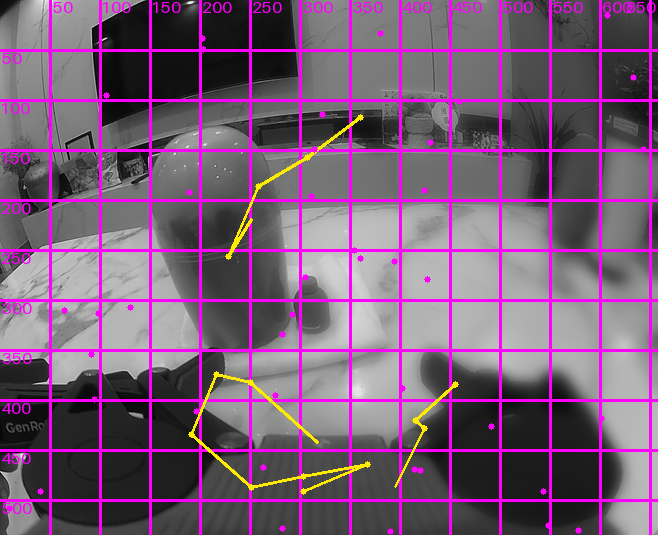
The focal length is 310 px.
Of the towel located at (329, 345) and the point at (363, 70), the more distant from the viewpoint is the point at (363, 70).
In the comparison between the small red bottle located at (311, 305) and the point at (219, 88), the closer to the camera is the small red bottle located at (311, 305).
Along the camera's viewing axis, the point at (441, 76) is one thousand two hundred eighty-three millimetres out.
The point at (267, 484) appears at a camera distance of forty-three millimetres.
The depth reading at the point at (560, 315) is two hundred twenty-four millimetres.
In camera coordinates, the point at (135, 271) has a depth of three hundred fifty-one millimetres.
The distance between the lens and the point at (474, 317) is two hundred thirty-nine millimetres.
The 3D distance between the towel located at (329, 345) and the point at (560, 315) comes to two hundred seventeen millimetres.
